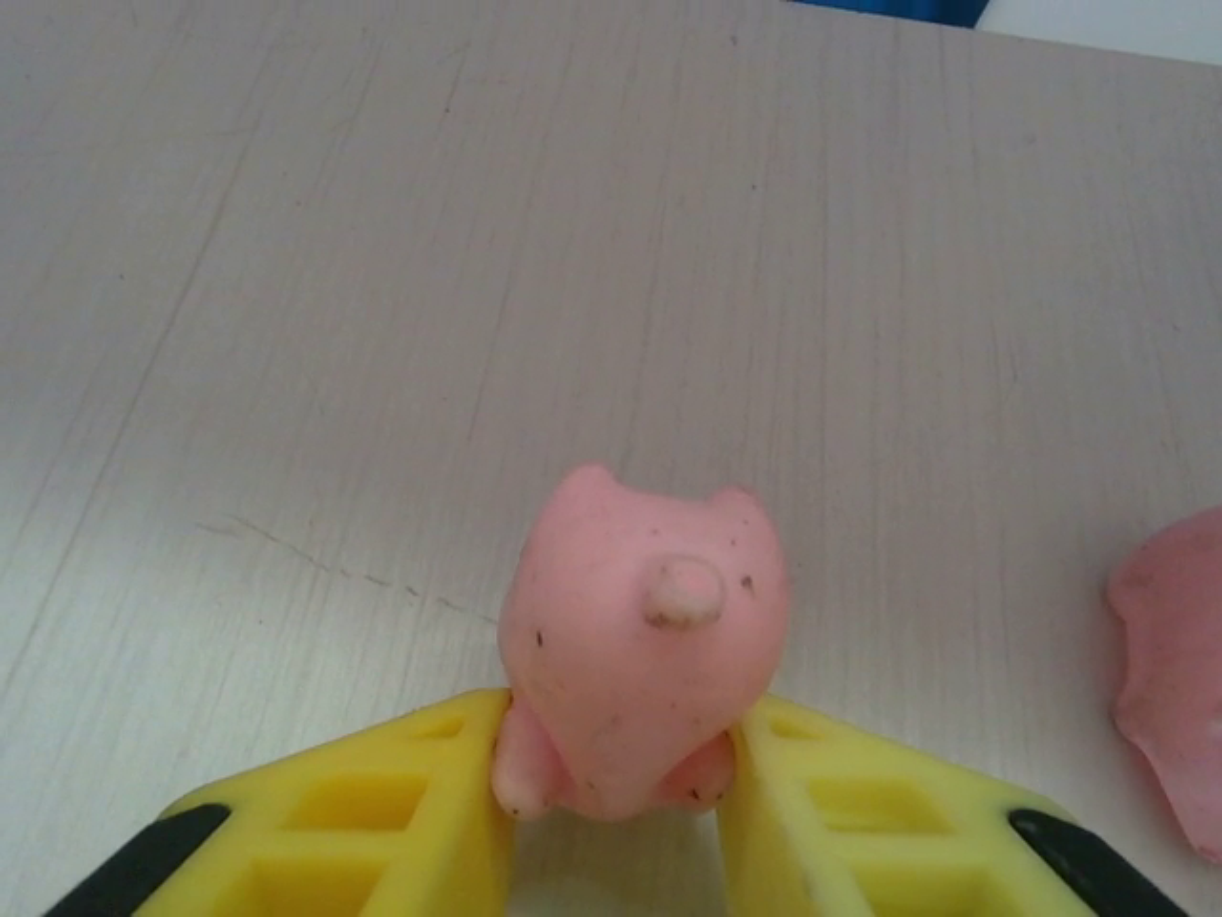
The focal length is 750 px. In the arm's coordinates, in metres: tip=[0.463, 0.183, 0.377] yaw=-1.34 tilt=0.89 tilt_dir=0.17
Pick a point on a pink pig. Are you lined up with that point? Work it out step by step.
Pink pig: pixel (640, 650)
Where the gripper would land if it went straight down: (618, 726)
Offset right in the image ≈ -0.001 m
Offset up in the image ≈ 0.003 m
Image right, in the arm's axes = (cos(yaw), sin(yaw)) = (cos(-1.34), sin(-1.34)) = (0.229, -0.973)
Image up, in the arm's axes = (-sin(yaw), cos(yaw)) = (0.973, 0.229)
Move = offset right × image right + offset up × image up = -0.001 × (0.229, -0.973) + 0.003 × (0.973, 0.229) = (0.003, 0.002) m
New position = tip + move = (0.463, 0.183) + (0.003, 0.002) = (0.466, 0.185) m
Distance to move = √(0.003² + 0.002²) = 0.004 m
Lined up (within 0.02 m)? 0.004 < 0.02, so yes
